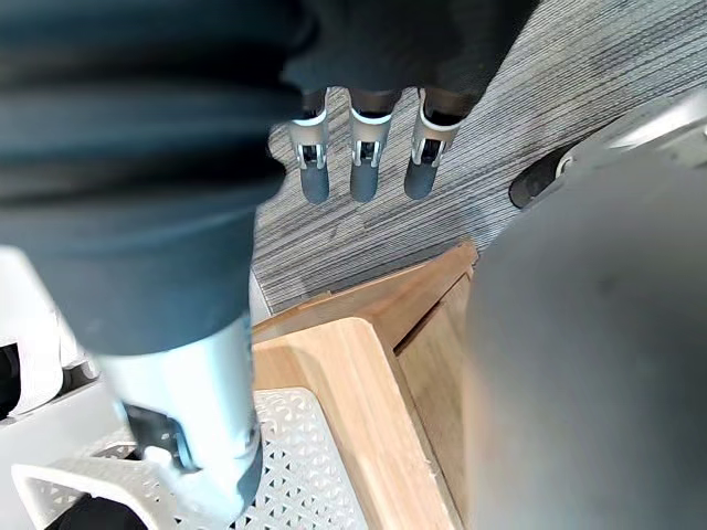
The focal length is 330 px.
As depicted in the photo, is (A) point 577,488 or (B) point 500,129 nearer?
(A) point 577,488

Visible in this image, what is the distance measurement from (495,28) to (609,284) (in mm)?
90

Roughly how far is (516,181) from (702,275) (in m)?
0.58

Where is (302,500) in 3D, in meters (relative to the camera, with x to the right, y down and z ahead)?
(-0.033, 0.173, 0.259)

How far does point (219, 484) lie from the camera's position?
0.09m

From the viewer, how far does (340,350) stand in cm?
25.6

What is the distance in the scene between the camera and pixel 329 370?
266 mm

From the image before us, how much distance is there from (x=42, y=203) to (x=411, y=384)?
25.3 cm

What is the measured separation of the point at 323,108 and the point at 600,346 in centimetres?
12.4

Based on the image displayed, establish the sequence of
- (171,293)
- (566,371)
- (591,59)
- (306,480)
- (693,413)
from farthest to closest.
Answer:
(591,59), (306,480), (566,371), (693,413), (171,293)

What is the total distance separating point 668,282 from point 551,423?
0.06m

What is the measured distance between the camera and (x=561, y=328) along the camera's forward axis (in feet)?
0.38

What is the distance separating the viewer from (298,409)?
0.27 meters

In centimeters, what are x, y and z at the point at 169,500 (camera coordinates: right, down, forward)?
(-10.7, 13.6, 20.3)

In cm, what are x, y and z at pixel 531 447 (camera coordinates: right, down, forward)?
(6.1, 5.6, 10.9)

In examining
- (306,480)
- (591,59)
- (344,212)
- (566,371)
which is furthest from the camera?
(344,212)

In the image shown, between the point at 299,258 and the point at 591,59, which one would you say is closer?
the point at 591,59

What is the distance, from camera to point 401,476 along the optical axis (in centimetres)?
25.5

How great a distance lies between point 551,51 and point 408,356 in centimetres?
59.1

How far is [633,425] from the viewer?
0.09 metres

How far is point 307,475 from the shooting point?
0.26m

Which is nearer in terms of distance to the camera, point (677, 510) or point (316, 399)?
point (677, 510)

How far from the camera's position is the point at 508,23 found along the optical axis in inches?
2.45
